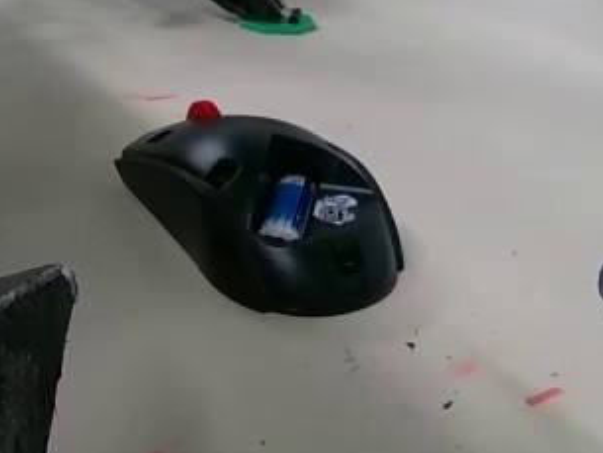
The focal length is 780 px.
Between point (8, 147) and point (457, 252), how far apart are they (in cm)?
16.7

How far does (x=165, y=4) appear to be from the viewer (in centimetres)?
49.6

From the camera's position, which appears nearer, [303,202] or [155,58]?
[303,202]

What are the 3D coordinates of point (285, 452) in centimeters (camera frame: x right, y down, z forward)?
(-0.3, 4.6, 15.9)

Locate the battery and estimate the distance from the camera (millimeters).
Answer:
(285, 208), 212 millimeters

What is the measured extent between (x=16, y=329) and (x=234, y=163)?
146mm

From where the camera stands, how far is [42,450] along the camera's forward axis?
0.287 feet

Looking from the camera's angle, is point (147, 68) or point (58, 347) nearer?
point (58, 347)

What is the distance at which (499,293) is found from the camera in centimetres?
22.2

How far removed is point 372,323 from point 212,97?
0.576ft

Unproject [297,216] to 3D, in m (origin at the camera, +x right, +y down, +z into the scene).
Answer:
(-0.001, -0.003, 0.209)

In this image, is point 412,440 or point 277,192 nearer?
point 412,440

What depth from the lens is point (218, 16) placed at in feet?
1.576

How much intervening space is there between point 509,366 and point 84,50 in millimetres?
289

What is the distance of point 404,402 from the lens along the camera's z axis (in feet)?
0.579

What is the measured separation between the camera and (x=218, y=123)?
0.789 ft

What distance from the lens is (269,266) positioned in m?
0.199

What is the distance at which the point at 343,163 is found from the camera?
228mm
